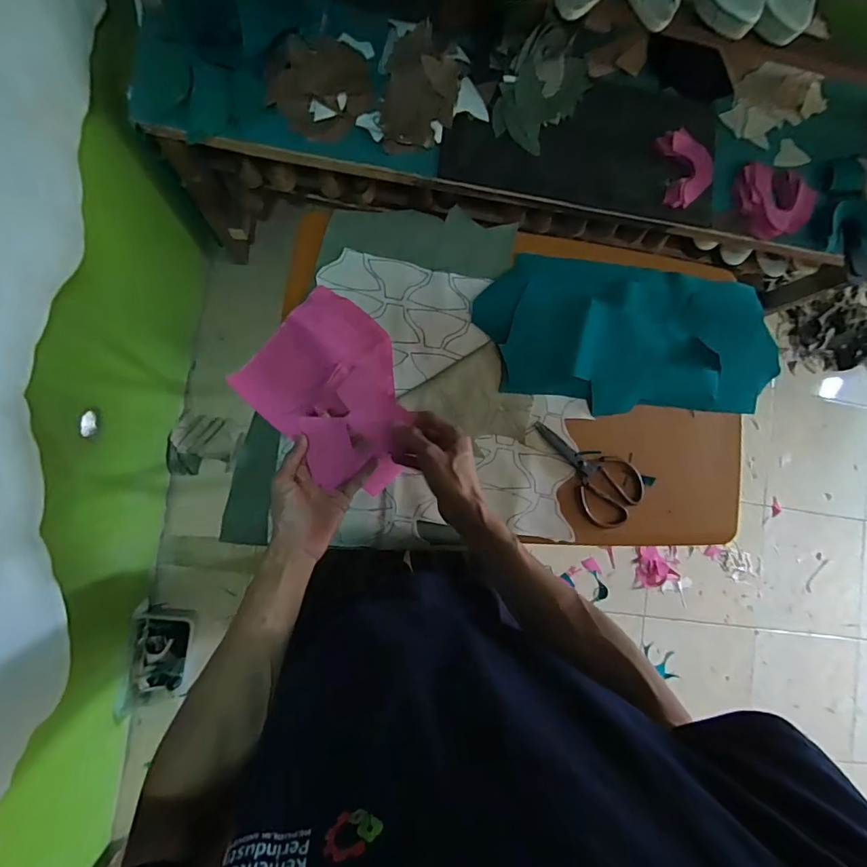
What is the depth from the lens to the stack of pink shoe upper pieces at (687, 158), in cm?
91.3
